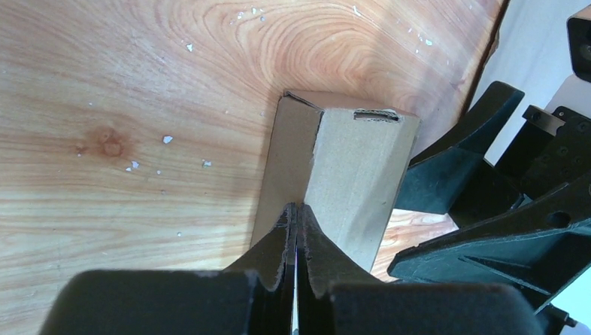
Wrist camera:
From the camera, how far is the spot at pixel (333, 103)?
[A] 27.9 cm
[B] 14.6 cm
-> [B] 14.6 cm
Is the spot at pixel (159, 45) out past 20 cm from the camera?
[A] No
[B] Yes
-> [A] No
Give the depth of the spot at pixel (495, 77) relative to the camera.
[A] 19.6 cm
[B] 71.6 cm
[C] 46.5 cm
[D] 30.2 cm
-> [D] 30.2 cm
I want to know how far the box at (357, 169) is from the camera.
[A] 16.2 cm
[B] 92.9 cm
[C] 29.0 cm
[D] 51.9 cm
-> [A] 16.2 cm
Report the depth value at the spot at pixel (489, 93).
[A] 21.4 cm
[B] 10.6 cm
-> [A] 21.4 cm
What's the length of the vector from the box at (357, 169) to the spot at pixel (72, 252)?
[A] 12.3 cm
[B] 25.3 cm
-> [A] 12.3 cm
